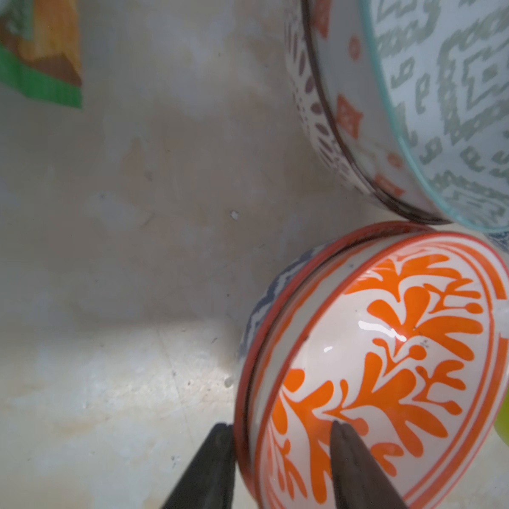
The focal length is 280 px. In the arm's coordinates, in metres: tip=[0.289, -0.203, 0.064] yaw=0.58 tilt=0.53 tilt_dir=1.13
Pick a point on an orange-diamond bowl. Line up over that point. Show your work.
Orange-diamond bowl: pixel (339, 114)
Going straight down, the gripper lands at: (226, 356)
Offset right in the picture ≈ 0.015 m
Offset up in the picture ≈ 0.091 m
Picture right, in the arm's axes = (cos(yaw), sin(yaw)) = (cos(0.58), sin(0.58)) = (0.836, 0.548)
Picture up, in the arm's axes = (-sin(yaw), cos(yaw)) = (-0.548, 0.836)
Move = offset right * picture right + offset up * picture up = 0.015 * (0.836, 0.548) + 0.091 * (-0.548, 0.836) = (-0.037, 0.084) m
New position = tip + move = (0.289, -0.203) + (-0.037, 0.084) = (0.252, -0.119) m
Distance to move = sqrt((-0.037)^2 + 0.084^2) = 0.092 m
Lined up to begin with (within 0.02 m)? 0.092 >= 0.02, so no
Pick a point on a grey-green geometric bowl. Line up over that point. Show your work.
Grey-green geometric bowl: pixel (484, 88)
Going straight down, the gripper lands at: (226, 356)
Offset right in the picture ≈ 0.102 m
Offset up in the picture ≈ 0.114 m
Picture right, in the arm's axes = (cos(yaw), sin(yaw)) = (cos(0.58), sin(0.58)) = (0.836, 0.548)
Picture up, in the arm's axes = (-sin(yaw), cos(yaw)) = (-0.548, 0.836)
Move = offset right * picture right + offset up * picture up = 0.102 * (0.836, 0.548) + 0.114 * (-0.548, 0.836) = (0.023, 0.151) m
New position = tip + move = (0.289, -0.203) + (0.023, 0.151) = (0.312, -0.052) m
Distance to move = sqrt(0.023^2 + 0.151^2) = 0.153 m
Lined up to begin with (within 0.02 m)? 0.153 >= 0.02, so no
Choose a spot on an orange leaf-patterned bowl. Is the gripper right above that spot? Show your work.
Orange leaf-patterned bowl: pixel (387, 365)
Going straight down, the gripper lands at: (226, 356)
Offset right in the picture ≈ 0.074 m
Offset up in the picture ≈ -0.008 m
Picture right, in the arm's axes = (cos(yaw), sin(yaw)) = (cos(0.58), sin(0.58)) = (0.836, 0.548)
Picture up, in the arm's axes = (-sin(yaw), cos(yaw)) = (-0.548, 0.836)
Move = offset right * picture right + offset up * picture up = 0.074 * (0.836, 0.548) + (-0.008) * (-0.548, 0.836) = (0.066, 0.034) m
New position = tip + move = (0.289, -0.203) + (0.066, 0.034) = (0.355, -0.169) m
Distance to move = sqrt(0.066^2 + 0.034^2) = 0.074 m
Lined up (within 0.02 m)? 0.074 >= 0.02, so no
